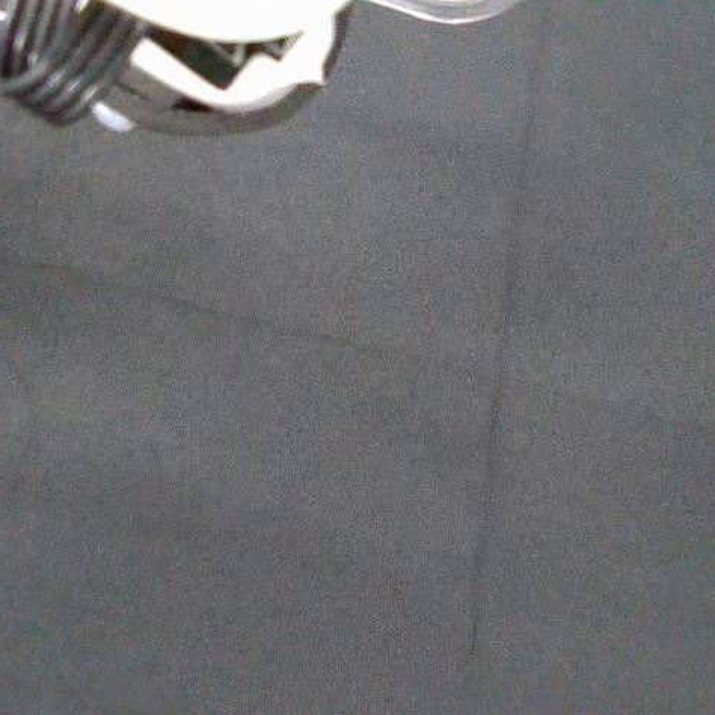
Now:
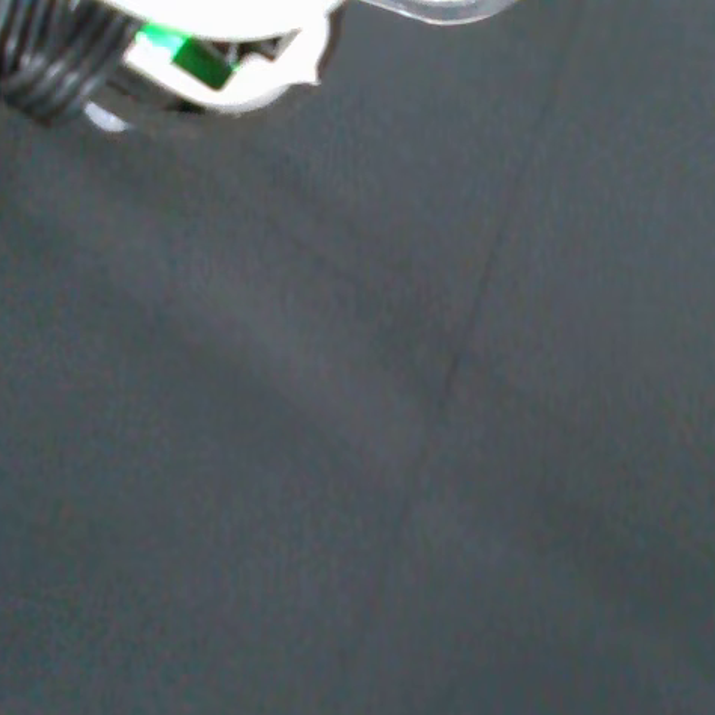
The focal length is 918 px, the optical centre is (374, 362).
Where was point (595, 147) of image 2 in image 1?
[631, 58]
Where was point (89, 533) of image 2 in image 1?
out of view
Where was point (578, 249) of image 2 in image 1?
[649, 192]
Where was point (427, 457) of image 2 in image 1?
[495, 550]
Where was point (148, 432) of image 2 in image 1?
[36, 648]
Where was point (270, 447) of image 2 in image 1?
[236, 611]
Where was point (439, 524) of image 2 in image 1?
[542, 645]
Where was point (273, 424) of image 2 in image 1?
[235, 575]
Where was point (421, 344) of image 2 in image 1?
[442, 391]
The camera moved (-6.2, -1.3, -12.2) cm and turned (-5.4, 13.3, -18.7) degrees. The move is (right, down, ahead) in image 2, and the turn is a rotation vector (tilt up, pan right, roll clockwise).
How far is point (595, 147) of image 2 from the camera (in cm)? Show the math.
In image 1: (631, 58)
Lens distortion: small
With the camera's turn undone = (631, 58) rotated by (5.4, -13.3, 18.7) degrees = (515, 42)
Parallax in y = 42 - 147 = -105 px
Pixels from centre = 42 - 362 = -320 px
Depth = (focal length * move down - pixels from centre * move ahead) / parallax = (918 * (-1.3) - (-320) * (-12.2)) / (-105) = (-1193.4 - 3904) / (-105) = -5097.4 / (-105) = 48.5 cm
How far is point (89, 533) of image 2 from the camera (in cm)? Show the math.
In image 1: out of view, so can't triangulate
Depth by eye ~ 29.5 cm
